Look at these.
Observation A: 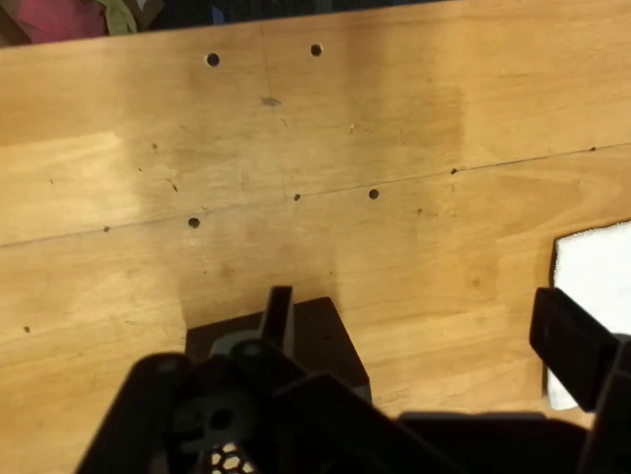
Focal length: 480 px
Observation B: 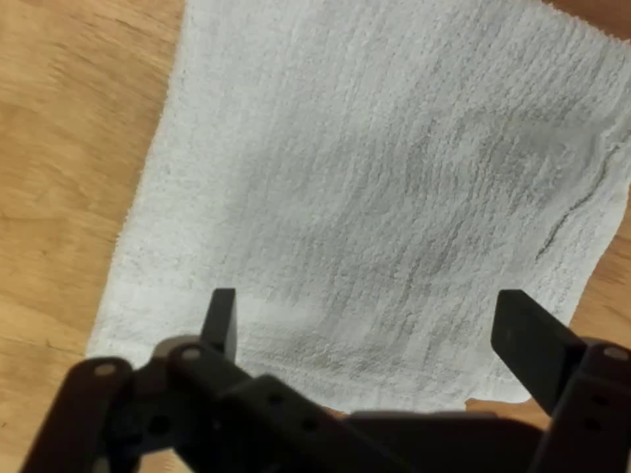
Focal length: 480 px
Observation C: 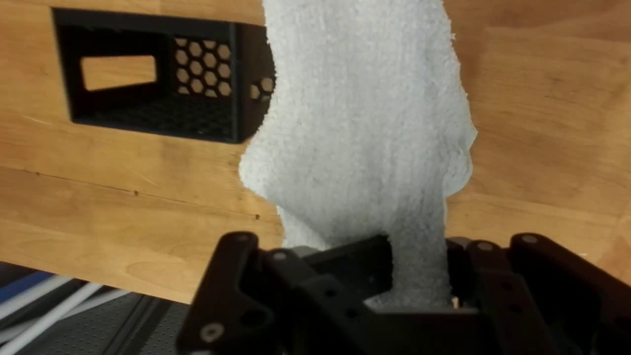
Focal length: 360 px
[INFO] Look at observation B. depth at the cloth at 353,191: 22.8 centimeters
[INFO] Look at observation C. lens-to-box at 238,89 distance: 25.7 centimeters
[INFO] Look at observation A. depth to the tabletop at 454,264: 47.7 centimeters
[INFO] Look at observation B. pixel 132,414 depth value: 10.6 centimeters
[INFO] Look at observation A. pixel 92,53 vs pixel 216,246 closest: Pixel 92,53
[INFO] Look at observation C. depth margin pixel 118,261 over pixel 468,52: 15.5 centimeters
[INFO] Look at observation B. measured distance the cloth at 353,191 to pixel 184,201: 7.8 centimeters
